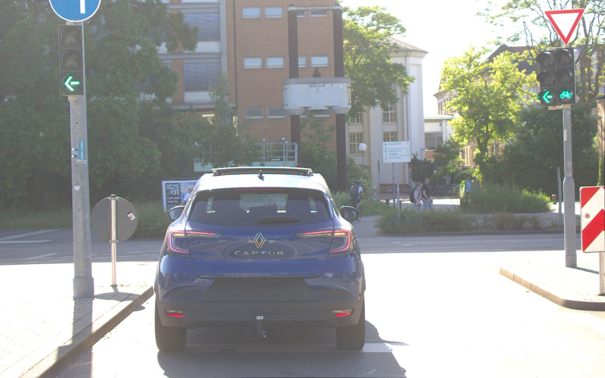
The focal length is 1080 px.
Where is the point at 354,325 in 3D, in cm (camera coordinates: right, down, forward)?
(43, 111, 857)

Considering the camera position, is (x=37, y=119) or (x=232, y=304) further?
(x=37, y=119)

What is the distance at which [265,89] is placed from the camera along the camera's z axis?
78305 millimetres

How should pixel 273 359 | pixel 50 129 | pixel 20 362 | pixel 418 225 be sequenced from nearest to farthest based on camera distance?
pixel 20 362 → pixel 273 359 → pixel 418 225 → pixel 50 129

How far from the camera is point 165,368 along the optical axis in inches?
337

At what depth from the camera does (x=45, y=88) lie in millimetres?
51550

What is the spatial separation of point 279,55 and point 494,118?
52.7ft

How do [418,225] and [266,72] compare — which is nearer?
[418,225]

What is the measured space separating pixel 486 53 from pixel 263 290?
212 feet

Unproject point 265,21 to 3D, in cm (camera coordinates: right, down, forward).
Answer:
(-253, -1178, 7827)

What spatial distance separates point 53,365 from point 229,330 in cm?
136

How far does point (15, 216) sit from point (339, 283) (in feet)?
151

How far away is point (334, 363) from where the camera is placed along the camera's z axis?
8734 mm

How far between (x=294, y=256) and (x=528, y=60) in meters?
66.1

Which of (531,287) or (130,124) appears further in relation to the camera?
(130,124)

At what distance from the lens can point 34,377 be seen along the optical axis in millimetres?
7667

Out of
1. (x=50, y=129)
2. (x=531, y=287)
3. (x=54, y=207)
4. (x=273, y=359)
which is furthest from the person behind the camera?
(x=54, y=207)

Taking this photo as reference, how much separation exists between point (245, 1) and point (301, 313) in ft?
234

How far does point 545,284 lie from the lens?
14.0 m

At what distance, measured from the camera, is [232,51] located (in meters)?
78.3

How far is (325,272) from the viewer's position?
8.51 m

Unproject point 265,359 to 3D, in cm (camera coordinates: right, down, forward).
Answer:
(-29, 144, 897)

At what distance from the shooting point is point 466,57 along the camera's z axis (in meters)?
77.0
